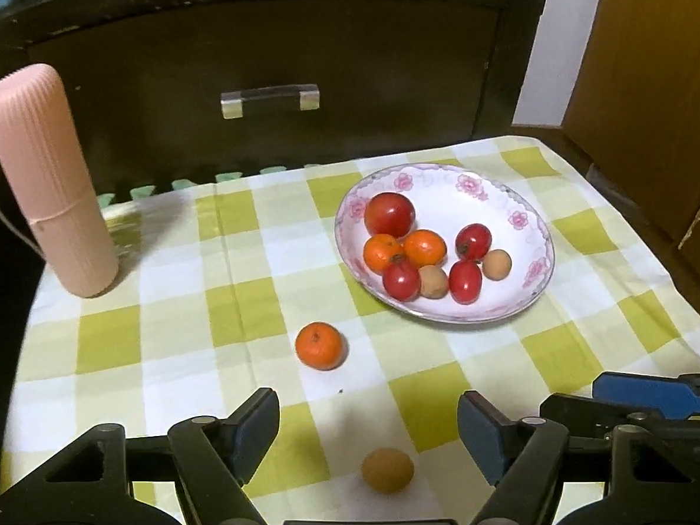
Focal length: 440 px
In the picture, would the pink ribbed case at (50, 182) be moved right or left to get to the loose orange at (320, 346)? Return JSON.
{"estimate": "right"}
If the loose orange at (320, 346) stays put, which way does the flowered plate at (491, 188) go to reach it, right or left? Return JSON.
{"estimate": "left"}
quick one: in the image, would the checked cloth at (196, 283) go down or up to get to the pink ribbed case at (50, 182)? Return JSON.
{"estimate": "up"}
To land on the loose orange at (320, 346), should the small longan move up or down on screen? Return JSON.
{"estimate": "up"}
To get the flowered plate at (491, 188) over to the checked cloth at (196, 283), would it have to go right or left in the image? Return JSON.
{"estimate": "left"}
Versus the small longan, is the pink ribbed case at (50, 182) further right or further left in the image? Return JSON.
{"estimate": "left"}
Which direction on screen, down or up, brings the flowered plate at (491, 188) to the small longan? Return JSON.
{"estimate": "down"}
